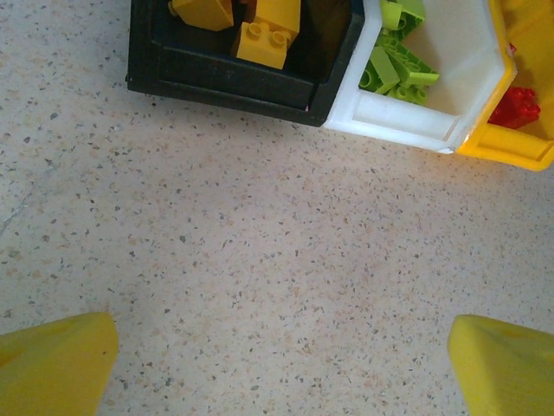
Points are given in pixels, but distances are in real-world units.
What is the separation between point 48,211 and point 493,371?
7.63 inches

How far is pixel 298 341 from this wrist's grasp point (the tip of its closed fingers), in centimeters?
12.2

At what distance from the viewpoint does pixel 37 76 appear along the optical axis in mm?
185

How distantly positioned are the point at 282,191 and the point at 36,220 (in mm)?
139

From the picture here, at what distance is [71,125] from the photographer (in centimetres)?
18.5

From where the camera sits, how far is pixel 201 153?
0.21m

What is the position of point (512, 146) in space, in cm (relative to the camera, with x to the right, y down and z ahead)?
(19.9, -5.1, 28.1)

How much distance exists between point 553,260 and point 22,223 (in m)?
0.44

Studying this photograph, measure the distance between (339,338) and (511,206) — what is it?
9.23 inches

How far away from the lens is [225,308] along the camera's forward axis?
19.3 cm

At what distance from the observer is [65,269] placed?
0.546ft

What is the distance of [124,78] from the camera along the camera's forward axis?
0.20m

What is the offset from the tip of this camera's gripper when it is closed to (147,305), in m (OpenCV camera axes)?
(-0.069, 0.017, 0.084)

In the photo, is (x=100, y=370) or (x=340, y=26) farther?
(x=340, y=26)

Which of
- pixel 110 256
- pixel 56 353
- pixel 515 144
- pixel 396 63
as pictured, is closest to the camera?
pixel 56 353

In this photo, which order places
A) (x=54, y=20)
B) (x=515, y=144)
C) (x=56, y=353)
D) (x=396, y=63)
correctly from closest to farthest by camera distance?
(x=56, y=353), (x=54, y=20), (x=396, y=63), (x=515, y=144)

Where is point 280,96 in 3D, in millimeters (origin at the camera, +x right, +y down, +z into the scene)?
(2, -66, 200)

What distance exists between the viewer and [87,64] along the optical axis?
198 millimetres

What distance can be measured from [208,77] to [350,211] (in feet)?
0.44

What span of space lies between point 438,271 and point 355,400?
0.12m

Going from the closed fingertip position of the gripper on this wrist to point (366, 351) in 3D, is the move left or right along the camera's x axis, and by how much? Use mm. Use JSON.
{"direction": "right", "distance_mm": 58}

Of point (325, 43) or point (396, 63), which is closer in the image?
point (325, 43)

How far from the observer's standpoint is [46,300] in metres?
0.16

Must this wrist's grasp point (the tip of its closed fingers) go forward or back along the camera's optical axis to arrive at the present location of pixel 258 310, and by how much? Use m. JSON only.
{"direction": "forward", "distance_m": 0.107}

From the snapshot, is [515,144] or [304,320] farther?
[515,144]

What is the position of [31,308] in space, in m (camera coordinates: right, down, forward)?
(-0.116, 0.047, 0.157)

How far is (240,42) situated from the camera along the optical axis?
0.21m
